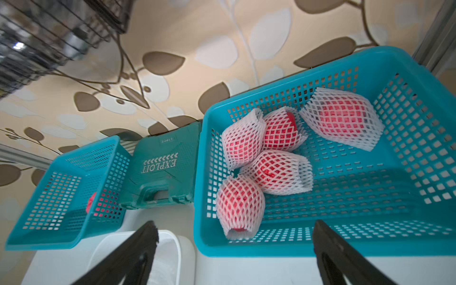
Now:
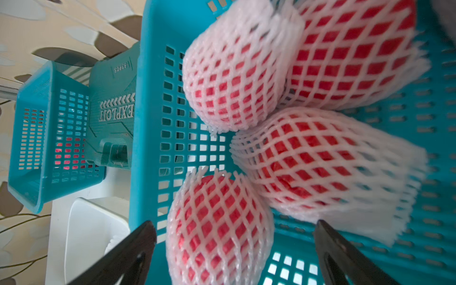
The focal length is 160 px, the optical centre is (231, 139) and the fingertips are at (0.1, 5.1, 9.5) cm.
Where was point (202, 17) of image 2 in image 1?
[226, 119]
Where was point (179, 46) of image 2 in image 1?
[217, 129]
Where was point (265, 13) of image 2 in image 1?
[254, 121]
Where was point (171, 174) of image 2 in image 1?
[211, 186]
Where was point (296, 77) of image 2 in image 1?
[266, 139]
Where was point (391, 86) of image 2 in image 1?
[296, 142]
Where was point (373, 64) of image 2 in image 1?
[287, 134]
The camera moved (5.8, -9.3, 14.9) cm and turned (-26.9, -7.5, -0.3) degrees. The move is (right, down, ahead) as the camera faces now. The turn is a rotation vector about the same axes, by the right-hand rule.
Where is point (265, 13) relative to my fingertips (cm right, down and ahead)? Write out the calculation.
In image 1: (254, 121)
Lens distortion: small, but non-square pixels can throw off triangulation
Depth ≈ 8.2 cm
Right of the camera ≈ 1.7 cm
Down from the camera ≈ -6.0 cm
From the fingertips = (right, down, depth) - fingertips = (1.7, -6.0, 8.2) - (0.1, 5.1, 9.5) = (1.6, -11.1, -1.3) cm
If I closed now, would that point be between the fingertips? no
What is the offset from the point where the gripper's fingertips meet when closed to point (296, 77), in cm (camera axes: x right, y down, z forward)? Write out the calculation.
In image 1: (266, 139)
Lens distortion: small, but non-square pixels can throw off triangulation
Depth ≈ 11.0 cm
Right of the camera ≈ 4.5 cm
Down from the camera ≈ -4.0 cm
From the fingertips = (right, down, depth) - fingertips = (4.5, -4.0, 11.0) - (0.1, 5.1, 9.5) = (4.4, -9.1, 1.5) cm
If I closed now, would that point be between the fingertips? no
